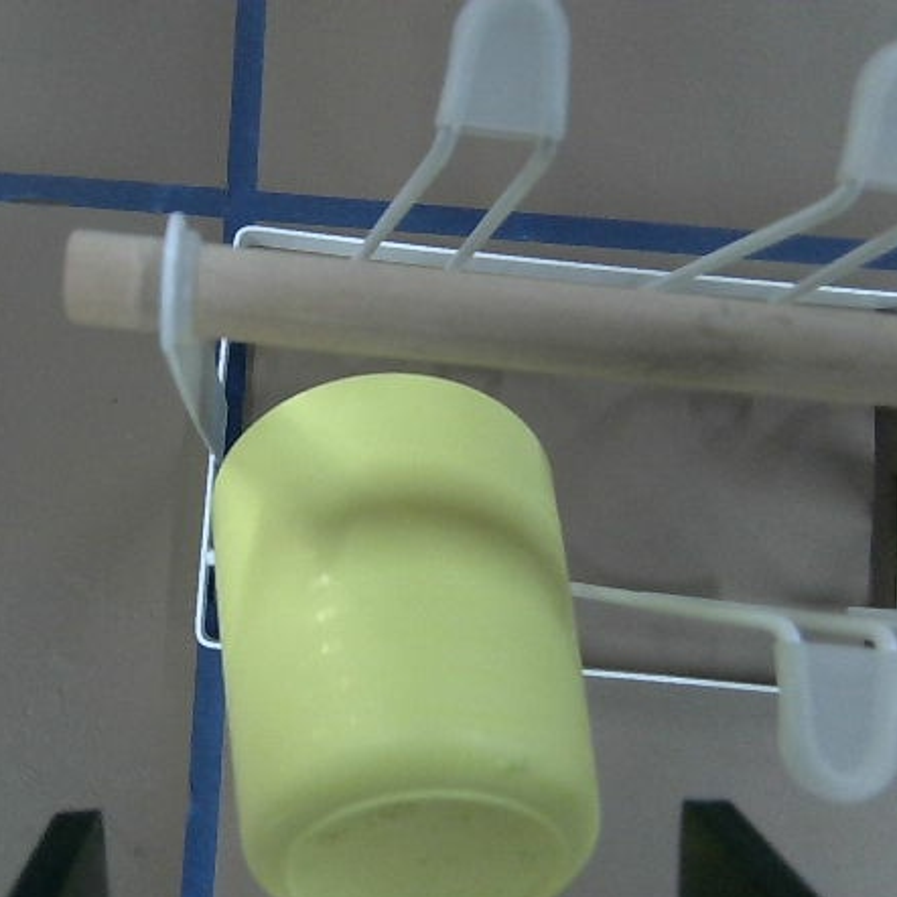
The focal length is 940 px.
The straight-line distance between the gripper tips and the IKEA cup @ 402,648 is 3 cm.
